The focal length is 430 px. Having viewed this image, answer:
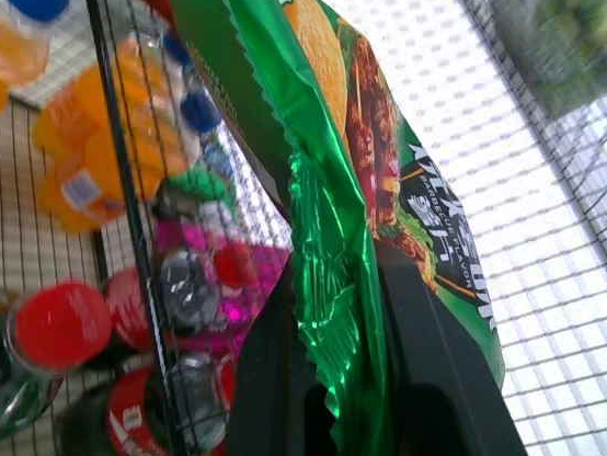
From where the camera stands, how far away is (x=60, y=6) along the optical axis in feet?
0.701

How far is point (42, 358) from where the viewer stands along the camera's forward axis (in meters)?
0.161

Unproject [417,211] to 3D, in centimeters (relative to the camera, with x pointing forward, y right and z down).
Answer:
(13.6, 3.6, -0.5)

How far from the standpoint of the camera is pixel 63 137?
352 millimetres

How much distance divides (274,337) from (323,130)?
3.2 centimetres

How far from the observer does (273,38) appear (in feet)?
0.230

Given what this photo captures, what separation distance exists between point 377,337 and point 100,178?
0.315 meters

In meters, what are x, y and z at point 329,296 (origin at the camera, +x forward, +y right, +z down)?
(0.063, 0.004, 0.010)

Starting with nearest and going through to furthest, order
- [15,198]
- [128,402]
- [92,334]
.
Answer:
[92,334], [128,402], [15,198]

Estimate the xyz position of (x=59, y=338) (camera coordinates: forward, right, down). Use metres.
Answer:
(0.161, -0.092, 0.042)

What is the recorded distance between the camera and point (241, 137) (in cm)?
7.7

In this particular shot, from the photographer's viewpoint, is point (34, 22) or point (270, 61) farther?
point (34, 22)

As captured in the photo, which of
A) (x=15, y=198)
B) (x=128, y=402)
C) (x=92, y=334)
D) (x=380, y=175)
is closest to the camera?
(x=380, y=175)

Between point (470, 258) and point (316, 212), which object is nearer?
point (316, 212)

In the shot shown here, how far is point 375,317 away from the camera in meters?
0.063

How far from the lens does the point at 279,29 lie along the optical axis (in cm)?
7.1

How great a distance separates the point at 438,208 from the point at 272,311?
0.313 ft

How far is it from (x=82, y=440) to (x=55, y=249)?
15.8 centimetres

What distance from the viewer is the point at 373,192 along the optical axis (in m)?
0.116

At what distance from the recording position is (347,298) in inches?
2.52

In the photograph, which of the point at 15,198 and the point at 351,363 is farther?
the point at 15,198

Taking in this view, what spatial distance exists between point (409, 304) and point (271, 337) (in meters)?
0.022
